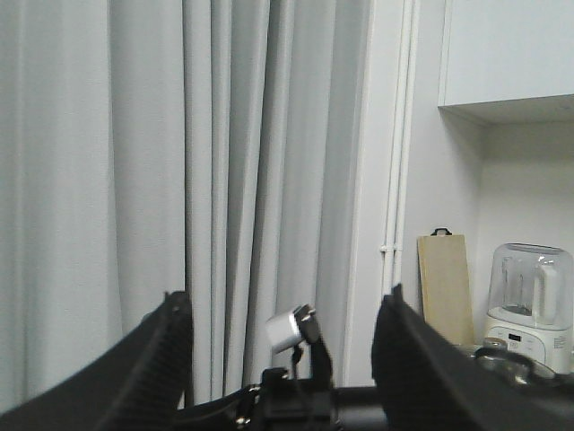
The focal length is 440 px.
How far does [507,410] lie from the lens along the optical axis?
67 mm

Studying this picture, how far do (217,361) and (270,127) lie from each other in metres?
0.416

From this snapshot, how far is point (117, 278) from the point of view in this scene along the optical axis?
0.574 meters

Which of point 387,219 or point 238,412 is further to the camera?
point 387,219

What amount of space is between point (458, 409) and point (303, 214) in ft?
2.727

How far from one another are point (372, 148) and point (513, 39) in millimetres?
477

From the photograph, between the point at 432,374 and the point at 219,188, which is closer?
the point at 432,374

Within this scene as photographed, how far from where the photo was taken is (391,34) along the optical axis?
1073 millimetres

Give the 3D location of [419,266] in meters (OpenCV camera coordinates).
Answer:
(0.359, 0.186, 1.208)

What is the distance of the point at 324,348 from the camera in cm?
32.8

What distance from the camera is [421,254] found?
3.953ft

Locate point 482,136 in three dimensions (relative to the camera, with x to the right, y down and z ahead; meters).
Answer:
(0.642, -0.202, 1.463)

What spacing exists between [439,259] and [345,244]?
41.6 cm

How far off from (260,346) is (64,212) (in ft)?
1.417

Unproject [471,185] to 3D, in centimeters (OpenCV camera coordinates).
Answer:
(58.6, -3.9, 141.8)

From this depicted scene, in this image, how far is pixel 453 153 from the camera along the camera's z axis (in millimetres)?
1322

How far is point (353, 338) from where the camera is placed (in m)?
1.029

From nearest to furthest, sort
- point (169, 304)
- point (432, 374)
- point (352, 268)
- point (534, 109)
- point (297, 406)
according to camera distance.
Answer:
point (432, 374) < point (169, 304) < point (297, 406) < point (352, 268) < point (534, 109)

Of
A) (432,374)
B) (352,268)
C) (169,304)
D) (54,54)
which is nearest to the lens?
(432,374)

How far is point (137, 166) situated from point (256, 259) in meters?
0.292

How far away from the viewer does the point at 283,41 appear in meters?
0.810

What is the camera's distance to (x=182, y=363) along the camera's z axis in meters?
0.098

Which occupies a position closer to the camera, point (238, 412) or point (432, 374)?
point (432, 374)
